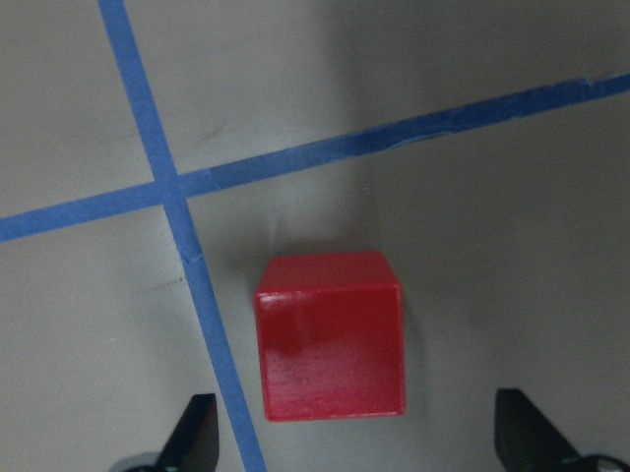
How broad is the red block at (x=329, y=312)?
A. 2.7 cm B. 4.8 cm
B. 4.8 cm

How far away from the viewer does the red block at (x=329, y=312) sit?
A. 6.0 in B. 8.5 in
A. 6.0 in

